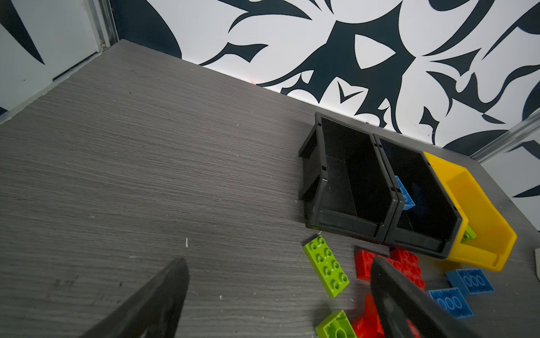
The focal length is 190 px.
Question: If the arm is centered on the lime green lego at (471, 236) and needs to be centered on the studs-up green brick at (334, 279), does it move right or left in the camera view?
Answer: left

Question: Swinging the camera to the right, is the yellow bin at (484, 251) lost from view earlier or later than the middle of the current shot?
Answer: later

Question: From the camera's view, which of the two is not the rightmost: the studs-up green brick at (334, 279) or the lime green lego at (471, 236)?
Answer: the studs-up green brick

